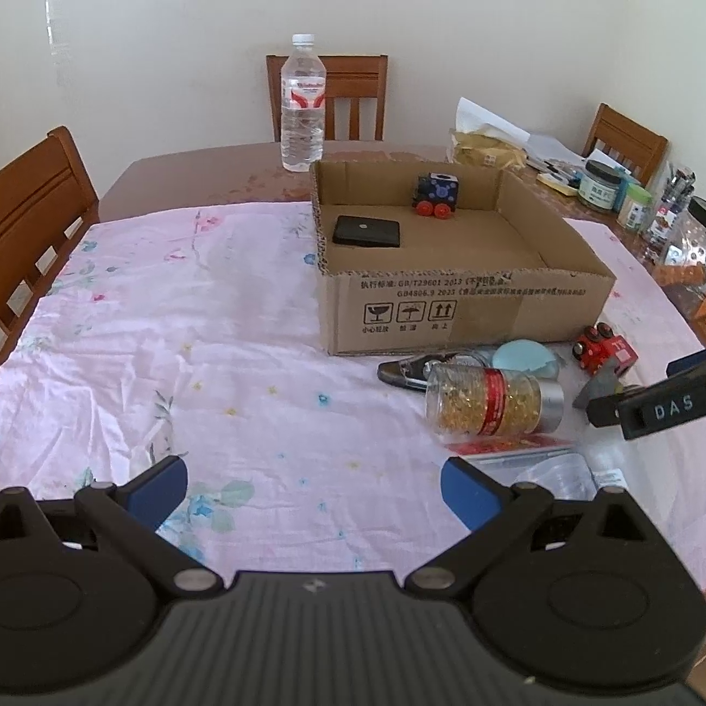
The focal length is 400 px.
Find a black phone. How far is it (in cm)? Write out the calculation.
Pixel: (359, 231)
Edges: (335, 229), (399, 235)
Span in the image = sqrt((399 - 335)^2 + (235 - 229)^2) = 64 px
Physical span: about 6.5 cm
Depth = focal length * physical span / span in the image = 400 * 6.5 / 64 = 40.6 cm
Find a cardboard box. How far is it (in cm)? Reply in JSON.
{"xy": [468, 258], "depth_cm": 37.6}
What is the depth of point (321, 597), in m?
0.055
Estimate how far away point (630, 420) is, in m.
0.156
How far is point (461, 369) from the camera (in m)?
0.241
